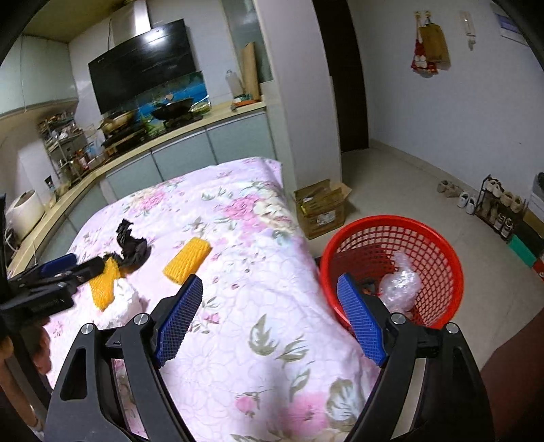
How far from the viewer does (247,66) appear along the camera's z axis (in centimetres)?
105.6

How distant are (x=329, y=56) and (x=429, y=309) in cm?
225.0

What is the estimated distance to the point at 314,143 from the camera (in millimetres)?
1099

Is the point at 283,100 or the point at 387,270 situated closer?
the point at 387,270

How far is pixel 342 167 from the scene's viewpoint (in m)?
1.916

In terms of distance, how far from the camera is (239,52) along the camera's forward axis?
3.962ft

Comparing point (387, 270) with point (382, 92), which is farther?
point (382, 92)

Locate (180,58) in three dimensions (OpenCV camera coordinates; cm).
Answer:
(-67.6, -124.6, 110.6)

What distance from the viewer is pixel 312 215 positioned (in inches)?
45.68

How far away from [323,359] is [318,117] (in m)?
1.127

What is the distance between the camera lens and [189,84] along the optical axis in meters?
1.337

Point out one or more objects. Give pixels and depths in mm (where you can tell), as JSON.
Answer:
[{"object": "red mesh basket", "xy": [442, 252]}, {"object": "pink flowered cloth", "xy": [238, 272], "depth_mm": 259}, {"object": "crumpled black wrapper", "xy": [131, 247], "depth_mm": 304}, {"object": "clear crumpled plastic bag", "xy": [401, 282]}]

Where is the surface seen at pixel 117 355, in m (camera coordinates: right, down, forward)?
(-0.064, 0.056, 0.057)

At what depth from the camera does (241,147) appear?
4.100ft

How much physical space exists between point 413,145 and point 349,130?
0.751m

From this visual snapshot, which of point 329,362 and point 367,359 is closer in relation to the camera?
point 329,362

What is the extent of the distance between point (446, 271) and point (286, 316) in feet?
0.798

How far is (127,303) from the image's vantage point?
0.213 meters
